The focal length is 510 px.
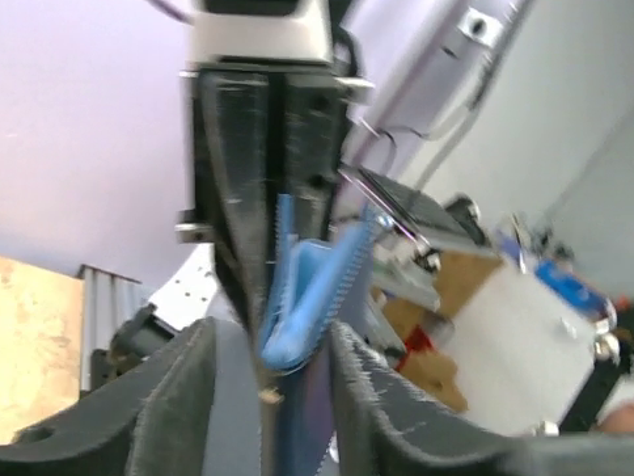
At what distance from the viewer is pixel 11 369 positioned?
565 mm

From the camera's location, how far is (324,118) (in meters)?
0.211

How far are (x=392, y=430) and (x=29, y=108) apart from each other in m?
0.730

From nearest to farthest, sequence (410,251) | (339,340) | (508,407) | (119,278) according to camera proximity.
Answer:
1. (339,340)
2. (119,278)
3. (410,251)
4. (508,407)

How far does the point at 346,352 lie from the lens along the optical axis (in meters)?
0.117

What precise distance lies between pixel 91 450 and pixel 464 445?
0.154 feet

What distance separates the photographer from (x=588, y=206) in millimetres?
2932

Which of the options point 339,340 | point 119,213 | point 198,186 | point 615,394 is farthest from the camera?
point 615,394

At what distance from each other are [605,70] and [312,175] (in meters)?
3.004

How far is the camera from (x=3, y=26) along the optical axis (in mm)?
603

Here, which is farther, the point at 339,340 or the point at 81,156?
the point at 81,156

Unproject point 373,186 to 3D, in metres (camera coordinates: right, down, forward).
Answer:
(0.082, -0.074, 0.749)

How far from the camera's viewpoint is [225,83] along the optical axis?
198mm

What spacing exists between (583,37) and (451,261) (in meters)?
1.279

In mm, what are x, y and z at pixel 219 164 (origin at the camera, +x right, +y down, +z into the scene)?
(-40, -30, 207)

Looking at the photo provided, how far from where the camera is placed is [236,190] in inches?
8.20

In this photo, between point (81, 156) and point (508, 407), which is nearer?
point (81, 156)

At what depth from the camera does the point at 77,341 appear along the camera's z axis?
664 mm

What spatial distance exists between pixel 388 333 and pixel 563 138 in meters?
2.105

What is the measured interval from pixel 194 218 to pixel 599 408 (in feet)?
3.167

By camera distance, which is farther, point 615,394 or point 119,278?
point 615,394

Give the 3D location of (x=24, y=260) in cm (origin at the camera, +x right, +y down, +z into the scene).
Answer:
(-44.5, 3.4, 75.4)

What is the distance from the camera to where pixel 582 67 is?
2622mm
